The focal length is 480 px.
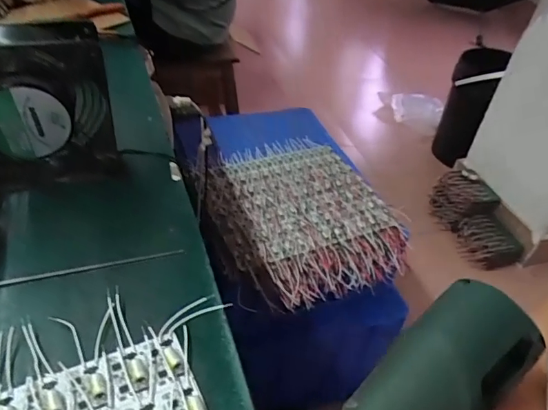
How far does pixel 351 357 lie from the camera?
943mm

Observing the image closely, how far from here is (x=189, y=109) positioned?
0.661 meters

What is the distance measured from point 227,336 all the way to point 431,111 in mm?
2269

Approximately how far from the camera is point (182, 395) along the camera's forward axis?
0.271m

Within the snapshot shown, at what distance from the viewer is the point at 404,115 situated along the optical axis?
2.343 meters

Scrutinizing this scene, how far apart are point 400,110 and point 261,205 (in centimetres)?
169.4

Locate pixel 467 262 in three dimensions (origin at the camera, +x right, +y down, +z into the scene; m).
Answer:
(0.618, 0.184, 1.551)

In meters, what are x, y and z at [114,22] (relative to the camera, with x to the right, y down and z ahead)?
(-0.213, -0.244, 0.645)

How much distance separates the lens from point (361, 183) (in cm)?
89.9

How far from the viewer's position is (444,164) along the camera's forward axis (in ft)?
6.735

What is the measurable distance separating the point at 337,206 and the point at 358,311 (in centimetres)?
22.9

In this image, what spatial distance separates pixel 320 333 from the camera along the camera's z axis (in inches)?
35.76

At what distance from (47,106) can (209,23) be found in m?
0.944

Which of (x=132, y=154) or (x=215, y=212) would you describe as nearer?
(x=132, y=154)

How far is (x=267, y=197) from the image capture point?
0.845 m

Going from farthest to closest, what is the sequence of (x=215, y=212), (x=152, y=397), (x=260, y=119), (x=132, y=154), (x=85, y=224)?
1. (x=260, y=119)
2. (x=215, y=212)
3. (x=132, y=154)
4. (x=85, y=224)
5. (x=152, y=397)

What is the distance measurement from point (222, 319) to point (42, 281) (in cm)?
12.5

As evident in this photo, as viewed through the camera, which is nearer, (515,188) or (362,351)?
(362,351)

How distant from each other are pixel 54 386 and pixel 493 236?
1.519m

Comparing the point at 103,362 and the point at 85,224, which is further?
the point at 85,224

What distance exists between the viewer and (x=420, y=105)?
2338 mm

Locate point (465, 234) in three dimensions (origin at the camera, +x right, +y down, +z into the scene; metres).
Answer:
(0.627, 0.098, 1.586)

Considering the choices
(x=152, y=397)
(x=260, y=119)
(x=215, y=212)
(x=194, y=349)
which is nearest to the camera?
(x=152, y=397)
